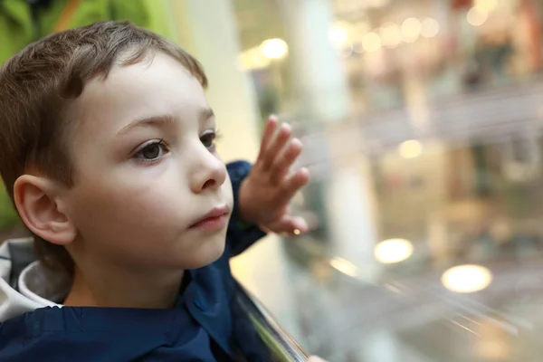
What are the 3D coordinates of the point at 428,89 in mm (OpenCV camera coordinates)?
(875, -512, 2881)

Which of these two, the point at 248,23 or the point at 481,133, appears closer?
the point at 248,23

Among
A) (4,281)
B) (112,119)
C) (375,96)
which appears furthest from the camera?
(375,96)

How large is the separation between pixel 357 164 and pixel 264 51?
2.28 ft

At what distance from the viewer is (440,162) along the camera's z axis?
200 centimetres

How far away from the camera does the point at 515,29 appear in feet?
8.13

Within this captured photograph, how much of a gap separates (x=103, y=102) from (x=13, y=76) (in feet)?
0.32

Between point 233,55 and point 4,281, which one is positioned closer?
point 4,281

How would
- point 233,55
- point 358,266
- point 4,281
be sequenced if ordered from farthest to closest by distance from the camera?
point 358,266, point 233,55, point 4,281

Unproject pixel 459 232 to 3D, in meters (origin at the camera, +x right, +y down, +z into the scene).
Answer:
(0.52, 0.14, 1.43)

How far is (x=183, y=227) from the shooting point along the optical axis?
15.7 inches

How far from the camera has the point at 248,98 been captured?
1021mm

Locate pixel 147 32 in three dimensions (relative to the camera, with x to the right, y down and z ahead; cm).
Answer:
(-11, -13, 46)

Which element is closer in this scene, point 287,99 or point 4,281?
point 4,281

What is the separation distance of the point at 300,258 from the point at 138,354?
0.81 meters

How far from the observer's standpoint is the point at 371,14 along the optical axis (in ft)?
9.00

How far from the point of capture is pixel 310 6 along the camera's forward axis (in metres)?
1.69

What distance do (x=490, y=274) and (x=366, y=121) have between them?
1352 millimetres

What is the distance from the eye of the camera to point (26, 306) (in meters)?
0.43

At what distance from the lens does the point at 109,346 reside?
0.41 metres

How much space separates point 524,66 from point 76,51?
8.25ft

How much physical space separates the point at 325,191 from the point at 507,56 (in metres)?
1.66

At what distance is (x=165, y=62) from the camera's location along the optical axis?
0.42 metres
